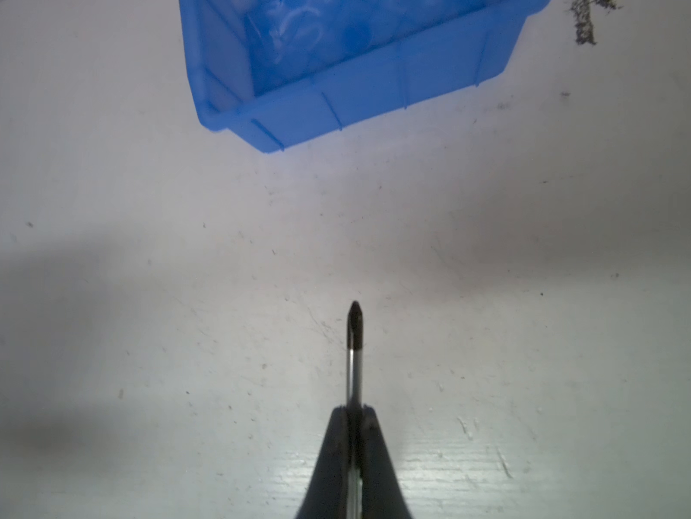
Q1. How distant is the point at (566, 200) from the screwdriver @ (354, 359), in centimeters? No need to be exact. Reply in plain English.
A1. 17 centimetres or so.

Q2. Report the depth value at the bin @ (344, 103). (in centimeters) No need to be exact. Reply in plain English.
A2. It's 19 centimetres away.

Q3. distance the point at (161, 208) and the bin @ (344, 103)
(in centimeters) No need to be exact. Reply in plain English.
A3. 18 centimetres or so.

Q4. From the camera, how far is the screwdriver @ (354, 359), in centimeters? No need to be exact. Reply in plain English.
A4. Approximately 9 centimetres.

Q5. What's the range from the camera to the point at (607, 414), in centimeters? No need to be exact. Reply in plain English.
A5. Roughly 16 centimetres.

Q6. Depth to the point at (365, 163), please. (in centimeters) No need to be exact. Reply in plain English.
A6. Looks like 21 centimetres.

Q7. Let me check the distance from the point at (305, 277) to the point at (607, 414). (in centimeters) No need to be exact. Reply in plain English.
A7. Looks like 20 centimetres.

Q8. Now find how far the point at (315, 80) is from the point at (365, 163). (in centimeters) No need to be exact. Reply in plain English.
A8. Best guess: 6 centimetres.

